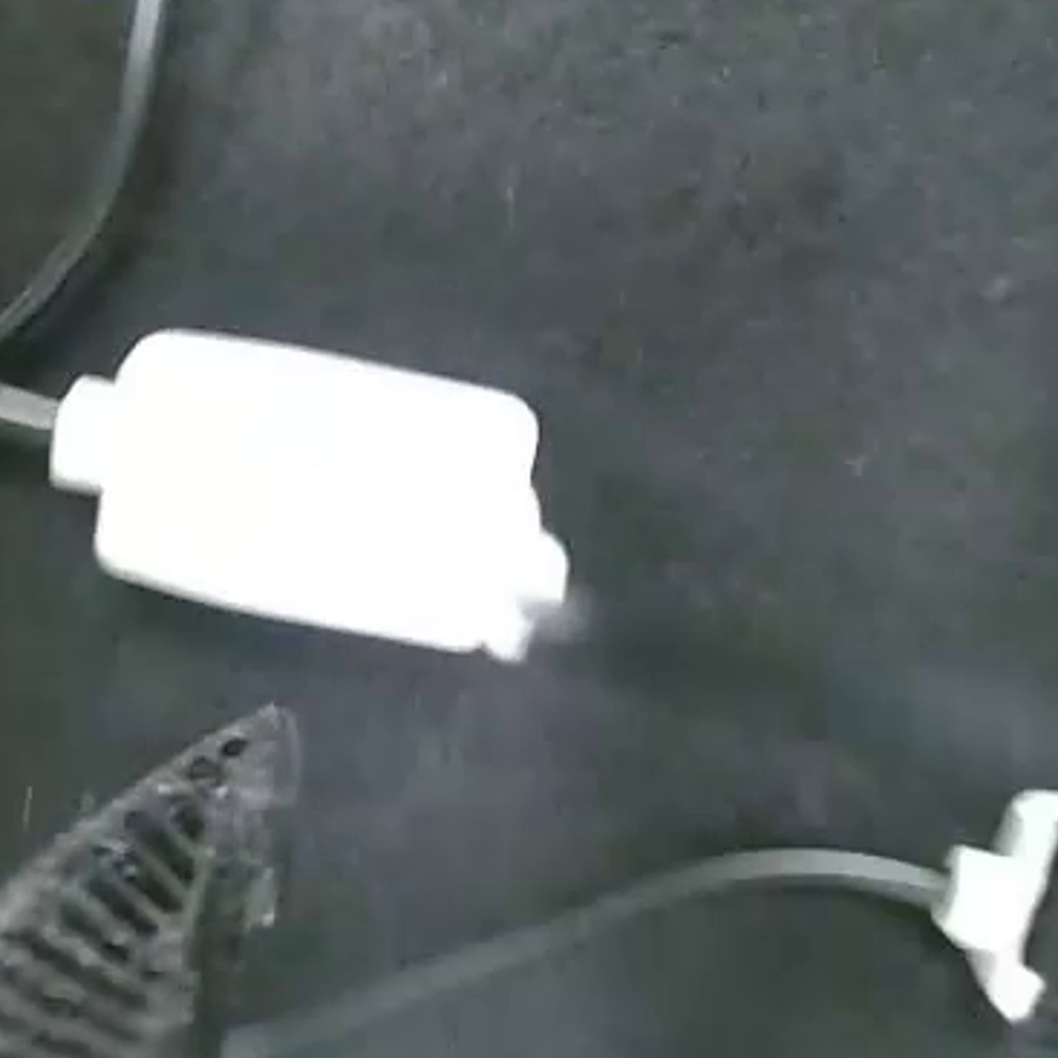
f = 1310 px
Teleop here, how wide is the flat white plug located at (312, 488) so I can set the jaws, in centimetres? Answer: About 3.2 cm
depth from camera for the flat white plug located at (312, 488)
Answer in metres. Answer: About 0.152 m
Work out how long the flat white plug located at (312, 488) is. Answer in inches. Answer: About 2.5 in
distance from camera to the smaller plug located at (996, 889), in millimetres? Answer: About 168 mm
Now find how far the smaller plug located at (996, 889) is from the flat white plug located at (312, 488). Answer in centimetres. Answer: About 10.1 cm
